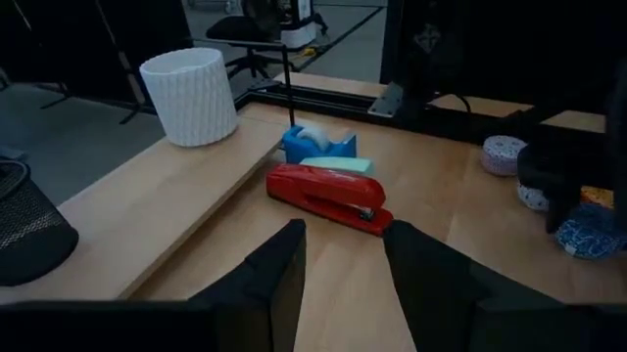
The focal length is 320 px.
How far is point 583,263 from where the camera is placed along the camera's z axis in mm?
354

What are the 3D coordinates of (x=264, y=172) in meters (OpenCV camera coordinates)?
(-0.085, -0.010, 0.520)

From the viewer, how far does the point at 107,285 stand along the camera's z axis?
12.58 inches

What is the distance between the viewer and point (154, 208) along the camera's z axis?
1.326 ft

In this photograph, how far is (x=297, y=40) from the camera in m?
3.131

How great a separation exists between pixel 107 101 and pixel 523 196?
3.047 meters

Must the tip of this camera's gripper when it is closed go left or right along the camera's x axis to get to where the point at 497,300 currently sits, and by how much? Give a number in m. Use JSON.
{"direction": "right", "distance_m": 0.023}

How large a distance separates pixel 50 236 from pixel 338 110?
49.5 centimetres

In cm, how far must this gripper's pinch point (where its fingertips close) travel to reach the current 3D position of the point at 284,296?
4.5

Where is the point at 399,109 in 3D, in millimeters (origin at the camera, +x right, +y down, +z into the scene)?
(159, -134, 606)

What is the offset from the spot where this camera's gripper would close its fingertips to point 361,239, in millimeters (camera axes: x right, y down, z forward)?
(47, 57, 291)

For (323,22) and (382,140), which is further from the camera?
(323,22)

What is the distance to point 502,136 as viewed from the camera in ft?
1.588

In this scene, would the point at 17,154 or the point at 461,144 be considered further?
the point at 17,154

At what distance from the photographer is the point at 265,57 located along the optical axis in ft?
9.318

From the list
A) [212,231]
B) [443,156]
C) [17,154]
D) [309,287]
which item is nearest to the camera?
[309,287]

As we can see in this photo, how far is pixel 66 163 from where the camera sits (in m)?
2.020

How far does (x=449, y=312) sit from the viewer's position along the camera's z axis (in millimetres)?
67

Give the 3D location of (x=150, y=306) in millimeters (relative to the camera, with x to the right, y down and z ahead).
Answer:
(-18, 14, 34)

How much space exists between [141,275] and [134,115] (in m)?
2.564

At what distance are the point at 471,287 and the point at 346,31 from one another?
3788 mm

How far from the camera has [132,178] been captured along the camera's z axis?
1.502ft

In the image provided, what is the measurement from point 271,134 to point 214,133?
0.305 ft

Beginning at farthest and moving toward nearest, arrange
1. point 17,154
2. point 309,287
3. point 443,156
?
point 17,154 > point 443,156 > point 309,287

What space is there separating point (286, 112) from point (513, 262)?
0.492 metres

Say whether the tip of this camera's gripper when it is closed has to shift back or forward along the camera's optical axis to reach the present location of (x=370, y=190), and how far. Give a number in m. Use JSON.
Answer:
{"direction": "forward", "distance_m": 0.270}

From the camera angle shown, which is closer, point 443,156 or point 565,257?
point 565,257
